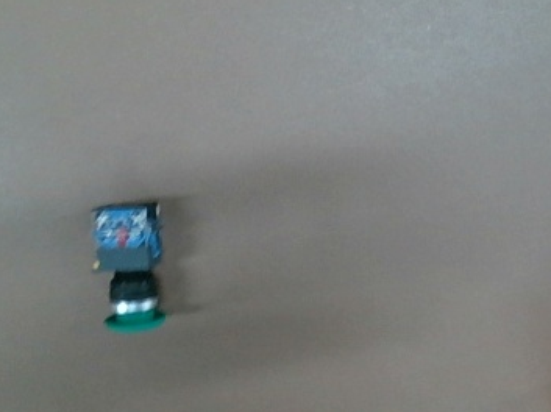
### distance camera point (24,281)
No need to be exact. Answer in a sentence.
The depth of point (24,281) is 41 centimeters.

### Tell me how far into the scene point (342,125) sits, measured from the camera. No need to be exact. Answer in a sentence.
The camera sees point (342,125) at a depth of 37 centimeters.

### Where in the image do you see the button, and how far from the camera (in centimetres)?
(130,269), 38 centimeters

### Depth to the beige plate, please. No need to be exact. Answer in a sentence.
I can't tell, because I don't see any beige plate.

